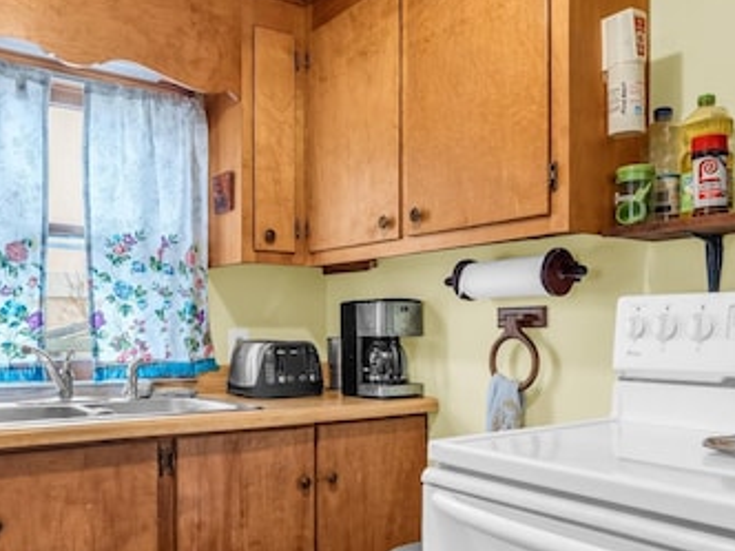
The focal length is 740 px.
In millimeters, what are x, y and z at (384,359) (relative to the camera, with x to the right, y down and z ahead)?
(52, 272, 2346)

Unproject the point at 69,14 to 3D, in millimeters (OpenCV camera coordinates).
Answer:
(-818, -709, 2090)

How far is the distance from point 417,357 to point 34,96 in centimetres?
142

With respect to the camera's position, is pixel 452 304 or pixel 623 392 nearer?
pixel 623 392

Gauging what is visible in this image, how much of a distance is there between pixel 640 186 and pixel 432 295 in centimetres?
85

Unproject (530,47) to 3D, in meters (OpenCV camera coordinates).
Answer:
(0.37, -0.52, 1.77)

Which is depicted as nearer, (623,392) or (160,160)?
(623,392)

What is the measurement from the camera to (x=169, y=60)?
7.42 ft

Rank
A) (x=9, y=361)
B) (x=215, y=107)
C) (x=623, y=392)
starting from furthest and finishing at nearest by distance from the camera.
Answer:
(x=215, y=107), (x=9, y=361), (x=623, y=392)

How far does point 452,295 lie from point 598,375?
57 cm

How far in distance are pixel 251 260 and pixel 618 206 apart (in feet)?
3.84

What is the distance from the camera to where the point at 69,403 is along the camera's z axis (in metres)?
2.11

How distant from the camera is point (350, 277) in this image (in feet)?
8.94

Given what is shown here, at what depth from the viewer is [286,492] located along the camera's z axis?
1954 millimetres

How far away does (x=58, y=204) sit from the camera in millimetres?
2332

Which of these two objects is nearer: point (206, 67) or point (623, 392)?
point (623, 392)

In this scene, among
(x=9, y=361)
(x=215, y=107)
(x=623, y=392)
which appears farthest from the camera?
(x=215, y=107)

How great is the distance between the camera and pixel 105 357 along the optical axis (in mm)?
2316

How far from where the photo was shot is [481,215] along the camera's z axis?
1862 mm

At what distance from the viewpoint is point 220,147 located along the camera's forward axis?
2.54 meters

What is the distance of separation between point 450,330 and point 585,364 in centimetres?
51

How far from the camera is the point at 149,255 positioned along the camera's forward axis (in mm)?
2430

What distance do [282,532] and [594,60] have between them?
1401mm
